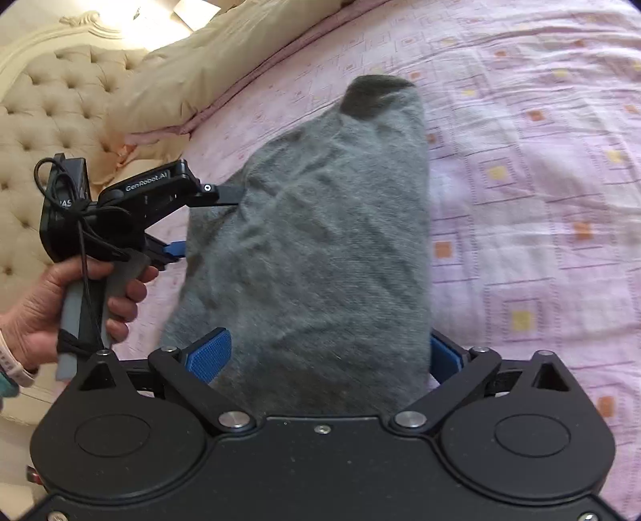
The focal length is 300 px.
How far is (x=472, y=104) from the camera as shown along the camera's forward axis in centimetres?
17.2

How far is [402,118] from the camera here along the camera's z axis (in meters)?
0.177

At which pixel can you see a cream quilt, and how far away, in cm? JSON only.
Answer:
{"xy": [224, 59], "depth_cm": 48.5}

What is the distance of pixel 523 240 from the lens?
0.416ft

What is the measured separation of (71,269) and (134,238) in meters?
0.061

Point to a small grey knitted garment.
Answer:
[320, 241]

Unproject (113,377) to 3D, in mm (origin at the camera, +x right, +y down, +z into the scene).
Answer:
(-61, 33, 65)

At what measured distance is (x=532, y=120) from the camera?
140mm

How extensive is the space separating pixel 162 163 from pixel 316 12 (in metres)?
0.515

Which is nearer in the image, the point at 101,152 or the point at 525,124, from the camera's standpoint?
the point at 525,124

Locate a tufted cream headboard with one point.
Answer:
[52, 120]

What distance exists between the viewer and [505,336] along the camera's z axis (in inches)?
4.61

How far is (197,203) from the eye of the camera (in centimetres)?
20.9

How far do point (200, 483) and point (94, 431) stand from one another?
0.028 metres

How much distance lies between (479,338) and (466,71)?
20.4 centimetres

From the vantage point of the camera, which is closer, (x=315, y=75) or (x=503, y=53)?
(x=503, y=53)

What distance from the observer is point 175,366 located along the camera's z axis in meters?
0.077

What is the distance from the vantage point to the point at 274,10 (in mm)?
402

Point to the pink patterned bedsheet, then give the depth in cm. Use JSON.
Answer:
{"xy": [541, 200], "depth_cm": 12.6}

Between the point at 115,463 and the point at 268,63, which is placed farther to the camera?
the point at 268,63

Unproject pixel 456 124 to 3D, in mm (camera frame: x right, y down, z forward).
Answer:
(90, -95, 176)
